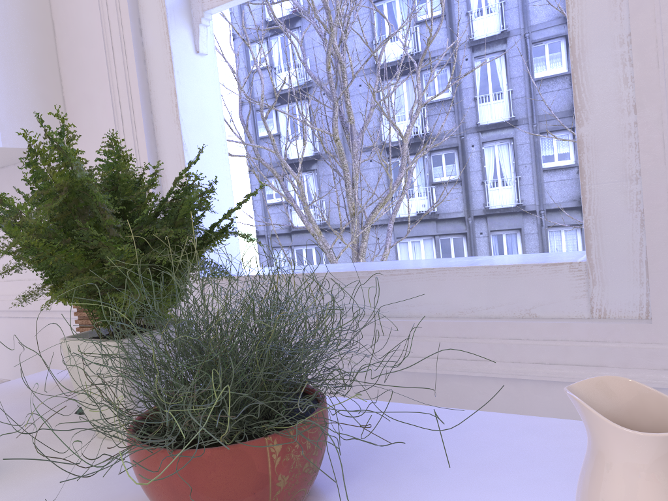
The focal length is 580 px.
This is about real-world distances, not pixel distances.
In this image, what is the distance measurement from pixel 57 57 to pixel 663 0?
5.46ft

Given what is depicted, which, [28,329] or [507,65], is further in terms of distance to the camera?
[507,65]

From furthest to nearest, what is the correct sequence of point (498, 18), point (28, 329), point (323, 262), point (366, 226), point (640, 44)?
point (323, 262), point (498, 18), point (366, 226), point (28, 329), point (640, 44)

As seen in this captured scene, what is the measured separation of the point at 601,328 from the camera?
1051 millimetres

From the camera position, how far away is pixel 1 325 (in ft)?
7.17

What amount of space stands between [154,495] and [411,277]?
30.9 inches

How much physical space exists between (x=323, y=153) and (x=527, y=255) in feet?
13.5

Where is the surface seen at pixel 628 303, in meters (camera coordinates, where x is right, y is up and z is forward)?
(0.54, -0.10, 1.06)

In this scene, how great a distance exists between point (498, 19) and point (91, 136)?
3499 millimetres

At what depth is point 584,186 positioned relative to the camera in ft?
3.52

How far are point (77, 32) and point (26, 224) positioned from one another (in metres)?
1.11

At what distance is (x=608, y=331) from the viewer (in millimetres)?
1045

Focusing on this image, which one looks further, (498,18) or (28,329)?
(498,18)

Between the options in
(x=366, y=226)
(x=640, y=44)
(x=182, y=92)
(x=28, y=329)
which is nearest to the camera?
(x=640, y=44)

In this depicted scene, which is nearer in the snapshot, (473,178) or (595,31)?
(595,31)

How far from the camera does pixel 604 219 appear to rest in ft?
3.48

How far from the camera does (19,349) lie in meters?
2.14

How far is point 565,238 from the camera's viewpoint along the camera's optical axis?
13.9 feet

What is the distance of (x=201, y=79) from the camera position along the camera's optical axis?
66.5 inches

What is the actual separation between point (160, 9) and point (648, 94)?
1258 mm

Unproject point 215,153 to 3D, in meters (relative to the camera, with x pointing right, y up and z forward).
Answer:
(-0.35, 0.29, 1.72)

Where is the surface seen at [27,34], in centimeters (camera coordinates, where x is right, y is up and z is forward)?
(-92, 65, 173)

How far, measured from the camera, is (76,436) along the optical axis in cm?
98
